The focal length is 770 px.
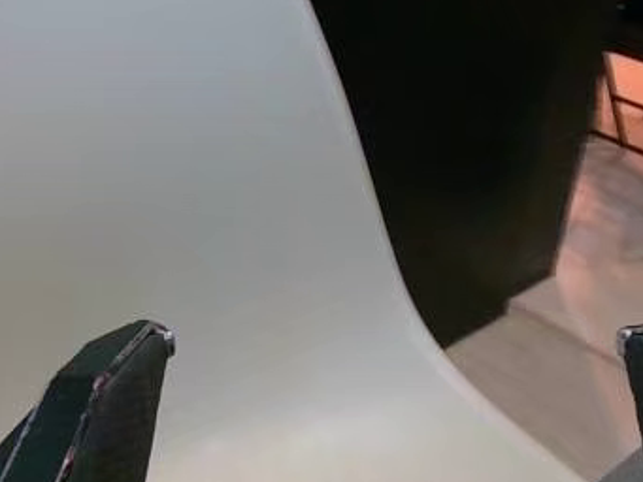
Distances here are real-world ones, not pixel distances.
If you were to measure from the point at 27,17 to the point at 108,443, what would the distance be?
11.22 inches

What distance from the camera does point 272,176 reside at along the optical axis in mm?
413

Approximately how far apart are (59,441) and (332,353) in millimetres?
381

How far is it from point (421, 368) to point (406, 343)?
0.018 m

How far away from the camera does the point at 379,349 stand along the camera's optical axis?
1.541ft

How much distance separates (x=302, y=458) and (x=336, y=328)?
7.7 centimetres

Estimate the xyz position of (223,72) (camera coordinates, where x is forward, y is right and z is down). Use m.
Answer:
(0.385, -0.048, -0.084)

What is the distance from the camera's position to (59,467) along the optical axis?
0.249 ft

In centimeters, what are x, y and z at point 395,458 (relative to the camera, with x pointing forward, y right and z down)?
(44.6, 4.3, 12.6)

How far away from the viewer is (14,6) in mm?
322

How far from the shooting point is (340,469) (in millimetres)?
439

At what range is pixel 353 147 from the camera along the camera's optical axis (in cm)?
43.8

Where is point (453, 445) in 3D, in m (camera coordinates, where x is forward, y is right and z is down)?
(0.451, 0.079, 0.121)

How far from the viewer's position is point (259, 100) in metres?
0.400

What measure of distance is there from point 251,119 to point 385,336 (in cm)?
16.0

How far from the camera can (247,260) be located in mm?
415

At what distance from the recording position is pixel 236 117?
1.294 feet
